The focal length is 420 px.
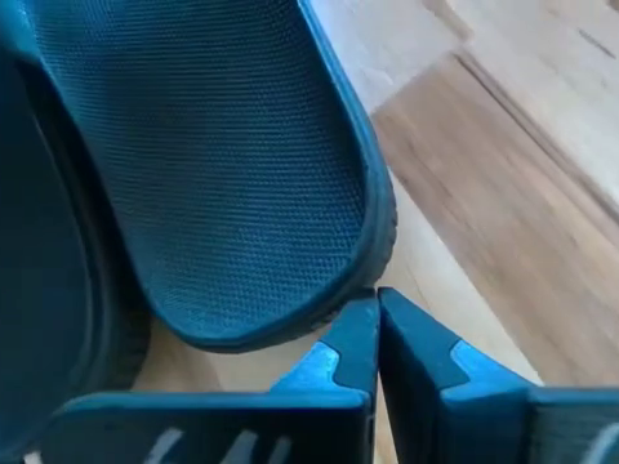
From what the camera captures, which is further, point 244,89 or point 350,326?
point 244,89

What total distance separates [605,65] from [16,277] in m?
0.19

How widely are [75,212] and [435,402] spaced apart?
0.407 ft

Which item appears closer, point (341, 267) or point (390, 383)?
point (390, 383)

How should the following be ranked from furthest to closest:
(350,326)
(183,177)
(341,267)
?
(183,177) > (341,267) > (350,326)

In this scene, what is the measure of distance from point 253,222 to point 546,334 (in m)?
0.09

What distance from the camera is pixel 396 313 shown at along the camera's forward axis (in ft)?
0.28

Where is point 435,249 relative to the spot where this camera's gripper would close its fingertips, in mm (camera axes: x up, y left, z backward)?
(14, -19, -14)

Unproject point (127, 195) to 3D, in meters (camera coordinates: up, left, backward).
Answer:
(0.011, 0.057, -0.134)

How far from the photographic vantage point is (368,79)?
13.6 centimetres

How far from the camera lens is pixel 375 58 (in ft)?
0.45

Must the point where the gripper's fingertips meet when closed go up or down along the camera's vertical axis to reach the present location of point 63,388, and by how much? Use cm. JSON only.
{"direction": "down", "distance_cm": 3.0}

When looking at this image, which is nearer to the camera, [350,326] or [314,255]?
[350,326]

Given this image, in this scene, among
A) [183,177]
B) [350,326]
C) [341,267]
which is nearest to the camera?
[350,326]

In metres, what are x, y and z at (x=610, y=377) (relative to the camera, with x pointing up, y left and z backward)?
(-0.038, -0.079, -0.103)

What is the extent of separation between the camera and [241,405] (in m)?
0.04

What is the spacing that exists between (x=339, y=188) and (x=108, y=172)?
0.08 metres

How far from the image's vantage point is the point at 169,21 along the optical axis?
12.9 cm

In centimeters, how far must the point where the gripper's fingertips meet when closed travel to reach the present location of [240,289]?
3.8

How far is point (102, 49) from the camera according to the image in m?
0.14

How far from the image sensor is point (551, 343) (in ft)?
0.36

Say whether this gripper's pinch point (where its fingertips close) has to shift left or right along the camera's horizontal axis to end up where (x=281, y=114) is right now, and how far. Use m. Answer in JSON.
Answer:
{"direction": "left", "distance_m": 0.026}

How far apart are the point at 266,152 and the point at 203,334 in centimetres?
5.4

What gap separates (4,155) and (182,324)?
0.09 m

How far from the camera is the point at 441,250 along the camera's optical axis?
0.400ft

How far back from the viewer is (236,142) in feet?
0.39

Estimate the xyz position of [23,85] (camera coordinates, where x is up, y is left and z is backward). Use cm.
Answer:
(4.9, 9.5, -14.5)
